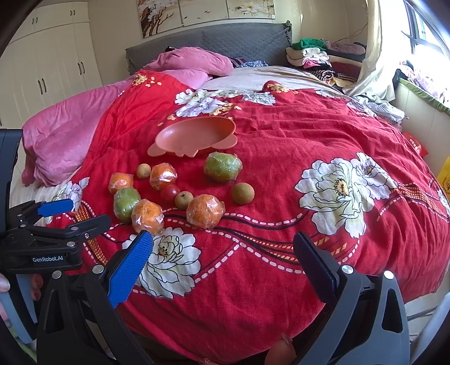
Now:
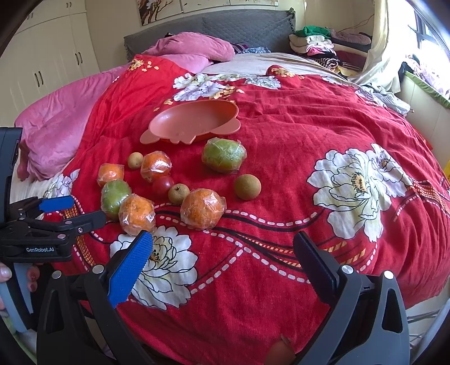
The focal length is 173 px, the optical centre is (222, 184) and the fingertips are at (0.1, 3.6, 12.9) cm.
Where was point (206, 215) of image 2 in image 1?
[208, 216]
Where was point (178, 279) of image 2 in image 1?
[184, 270]
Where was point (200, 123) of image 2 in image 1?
[201, 139]
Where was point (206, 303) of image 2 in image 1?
[208, 291]
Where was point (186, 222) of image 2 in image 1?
[191, 222]
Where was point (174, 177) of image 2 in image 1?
[180, 185]
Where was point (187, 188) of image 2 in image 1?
[191, 195]
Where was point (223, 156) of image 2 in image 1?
[222, 168]
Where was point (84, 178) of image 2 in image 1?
[95, 185]
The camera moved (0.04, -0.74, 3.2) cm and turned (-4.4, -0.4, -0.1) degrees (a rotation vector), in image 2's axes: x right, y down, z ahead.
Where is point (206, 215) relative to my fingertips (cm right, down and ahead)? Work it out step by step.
Match in image 1: (208, 216)
Lens distortion: small
With the camera's turn undone = (208, 216) rotated by (4.4, 0.4, 0.1) degrees = (209, 202)
Shift in y = 202 - 215 = -13 px
Pixels from centre = 202 - 184 = 18 px
Depth = (focal length * move down - pixels from centre * move ahead) / shift = (173 * (-0.74) - 18 * 3.2) / (-13) = (-128.02 - 57.6) / (-13) = -185.62 / (-13) = 14.3 cm
Right of the camera = (x - centre x) * depth / focal length = (206 - 222) * 14.3 / 173 = -1.3 cm
Down from the camera = (y - centre y) * depth / focal length = (215 - 184) * 14.3 / 173 = 2.6 cm
From the fingertips = (right, down, depth) - fingertips = (-1.3, 2.6, 14.3) - (0.1, 3.6, 12.9) = (-1.4, -1.0, 1.4) cm
Between the fingers? no
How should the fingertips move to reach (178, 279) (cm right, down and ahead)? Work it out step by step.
Match in image 1: (184, 270)
Lens distortion: too large to triangulate
Depth: about 12.8 cm
Right of the camera: about -3.8 cm
Down from the camera: about 8.0 cm
From the fingertips = (right, down, depth) - fingertips = (-3.8, 8.0, 12.8) - (0.1, 3.6, 12.9) = (-3.9, 4.4, -0.1) cm
Between the fingers? no
